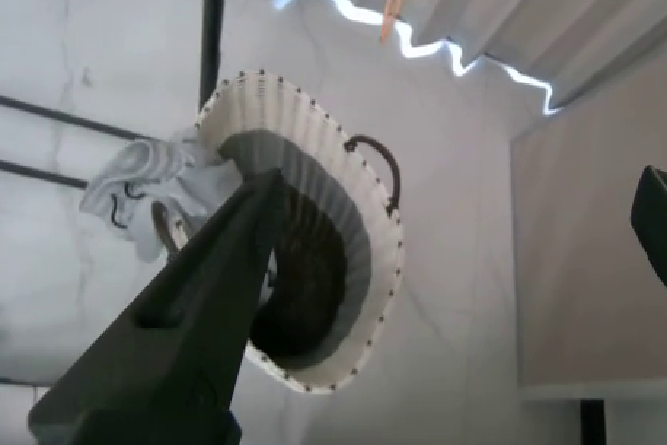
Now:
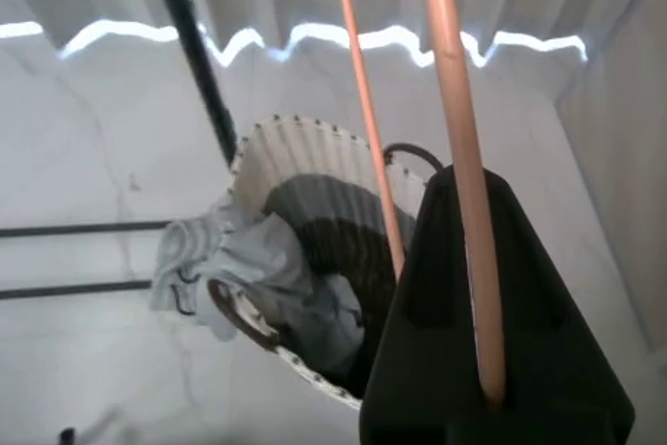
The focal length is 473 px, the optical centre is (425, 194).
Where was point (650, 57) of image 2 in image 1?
[603, 133]
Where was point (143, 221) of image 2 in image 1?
[85, 117]
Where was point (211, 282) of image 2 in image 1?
[156, 204]
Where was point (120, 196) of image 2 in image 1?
[68, 84]
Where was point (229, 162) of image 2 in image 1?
[204, 98]
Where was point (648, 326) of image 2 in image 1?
[525, 362]
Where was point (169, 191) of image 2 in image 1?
[122, 98]
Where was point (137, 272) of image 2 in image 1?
[62, 165]
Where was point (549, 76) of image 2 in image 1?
[514, 112]
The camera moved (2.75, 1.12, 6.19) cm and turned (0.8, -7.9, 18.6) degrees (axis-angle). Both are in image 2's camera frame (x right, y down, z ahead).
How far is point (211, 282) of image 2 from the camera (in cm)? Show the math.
In image 1: (156, 204)
Lens distortion: small
Corrected for the turn = (156, 204) rotated by (-0.8, 7.9, -18.6) degrees = (252, 280)
Parallax in x = 252 - 211 = 41 px
Pixels from centre = 252 - 425 = -173 px
Depth = (focal length · move right - pixels from centre · move ahead) / parallax = (473 · 2.75 - (-173) · 6.19) / 41 = (1300.75 - (-1070.87)) / 41 = 2371.62 / 41 = 57.8 cm
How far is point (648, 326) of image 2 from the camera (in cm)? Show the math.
In image 1: (525, 362)
Lens distortion: small
Corrected for the turn = (525, 362) rotated by (-0.8, 7.9, -18.6) degrees = (648, 324)
Parallax in y = 324 - 326 = -2 px, too small to triangulate
Estimated depth ≈ 115.0 cm
